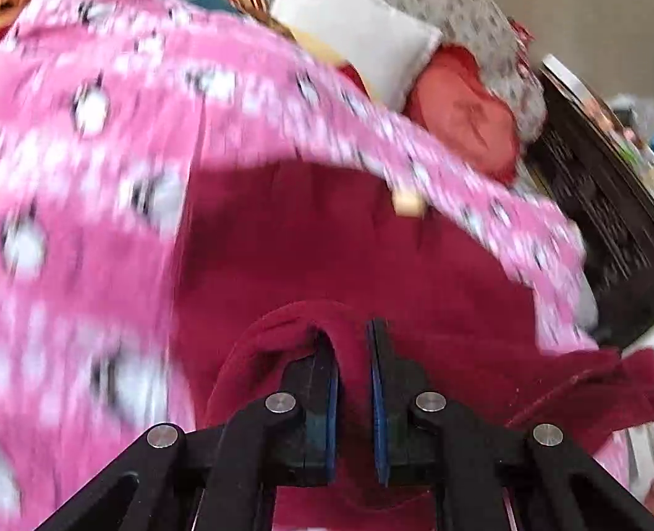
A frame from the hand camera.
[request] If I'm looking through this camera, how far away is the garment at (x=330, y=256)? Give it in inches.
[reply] 11.7
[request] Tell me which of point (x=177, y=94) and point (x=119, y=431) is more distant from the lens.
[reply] point (x=177, y=94)
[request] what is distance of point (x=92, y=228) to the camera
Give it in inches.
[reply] 8.7
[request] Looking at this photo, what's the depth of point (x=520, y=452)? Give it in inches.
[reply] 2.6
